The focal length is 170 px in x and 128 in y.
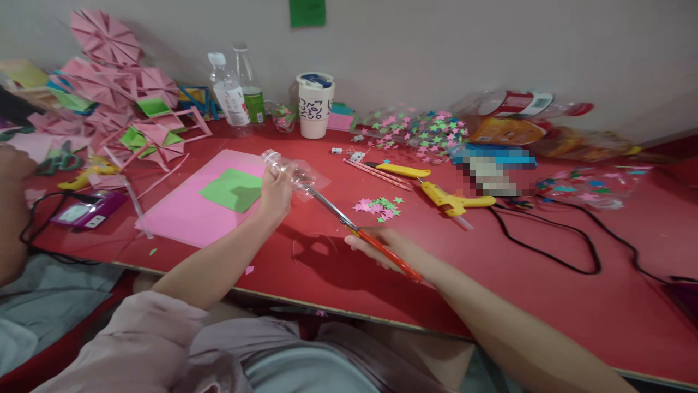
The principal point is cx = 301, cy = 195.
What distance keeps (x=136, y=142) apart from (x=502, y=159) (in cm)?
84.5

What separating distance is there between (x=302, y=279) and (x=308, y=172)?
9.03 inches

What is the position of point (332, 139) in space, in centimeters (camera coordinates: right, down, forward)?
(9.1, -21.7, 50.7)

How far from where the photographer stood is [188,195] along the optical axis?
0.37m

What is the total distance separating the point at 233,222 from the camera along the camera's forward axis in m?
0.33

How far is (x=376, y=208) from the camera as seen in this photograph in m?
0.35

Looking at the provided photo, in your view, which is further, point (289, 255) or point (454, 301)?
point (289, 255)

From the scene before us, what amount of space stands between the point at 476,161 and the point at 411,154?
0.15 metres

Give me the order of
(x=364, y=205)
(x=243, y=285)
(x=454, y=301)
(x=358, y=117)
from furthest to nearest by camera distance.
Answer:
(x=358, y=117) → (x=364, y=205) → (x=243, y=285) → (x=454, y=301)

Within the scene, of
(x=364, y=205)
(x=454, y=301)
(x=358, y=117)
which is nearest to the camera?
(x=454, y=301)

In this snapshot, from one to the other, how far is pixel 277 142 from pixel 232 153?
13.2 cm

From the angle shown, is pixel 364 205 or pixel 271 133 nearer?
pixel 364 205

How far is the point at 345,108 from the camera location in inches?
19.17

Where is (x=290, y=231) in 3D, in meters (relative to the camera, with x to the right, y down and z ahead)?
(-0.021, 0.087, 0.318)

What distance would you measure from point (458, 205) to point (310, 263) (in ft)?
1.04

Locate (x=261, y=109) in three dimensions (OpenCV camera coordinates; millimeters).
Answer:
(-110, -312, 474)

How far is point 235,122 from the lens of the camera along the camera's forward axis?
45.5 centimetres

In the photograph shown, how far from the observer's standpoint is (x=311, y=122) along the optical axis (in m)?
0.45

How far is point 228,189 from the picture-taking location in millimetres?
381

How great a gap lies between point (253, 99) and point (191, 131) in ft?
0.82

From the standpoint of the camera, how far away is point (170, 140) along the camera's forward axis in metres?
0.41

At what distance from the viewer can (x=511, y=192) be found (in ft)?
1.25

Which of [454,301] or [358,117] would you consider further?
[358,117]
